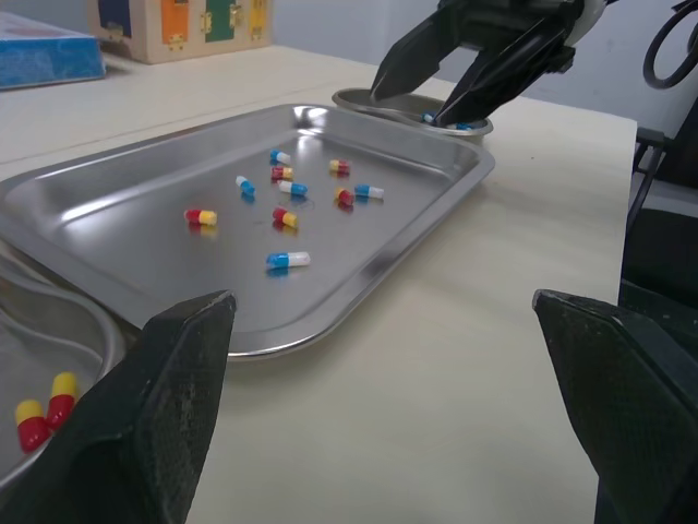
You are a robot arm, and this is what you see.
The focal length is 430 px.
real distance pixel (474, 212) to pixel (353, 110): 20.1 cm
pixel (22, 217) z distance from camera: 21.7 cm
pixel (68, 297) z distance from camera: 15.7 cm
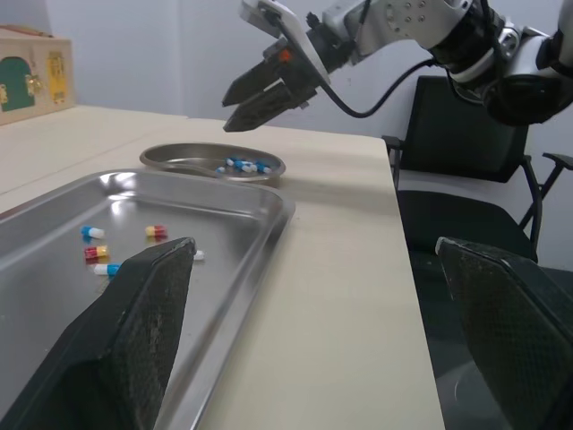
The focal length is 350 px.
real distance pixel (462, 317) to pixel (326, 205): 29.3 cm
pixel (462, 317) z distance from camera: 8.9 cm
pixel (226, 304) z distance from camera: 22.4 cm
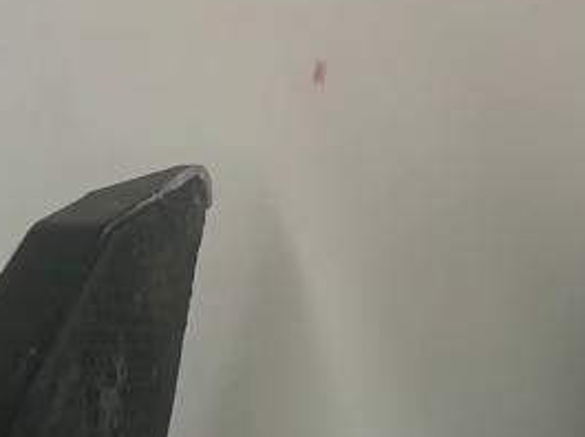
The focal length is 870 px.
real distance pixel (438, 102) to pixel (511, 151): 1.4 cm
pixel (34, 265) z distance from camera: 7.4 cm
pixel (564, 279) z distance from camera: 12.0 cm
